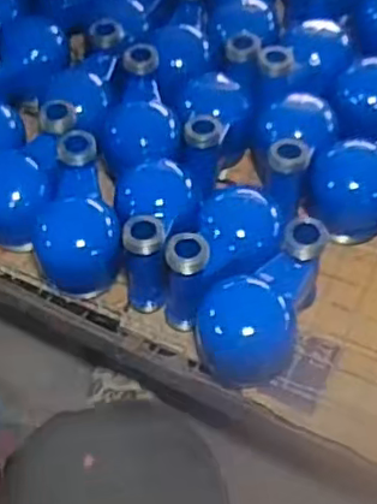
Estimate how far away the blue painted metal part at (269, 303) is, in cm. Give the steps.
Opposite edges: (296, 217), (235, 388)
Physical size ≈ 17.8 cm
Apparent size = √((296 − 235)² + (388 − 217)²) = 182 px
Focal length ≈ 710 px
Depth = focal length × physical size / apparent size = 710 × 17.8 / 182 = 69.4 cm
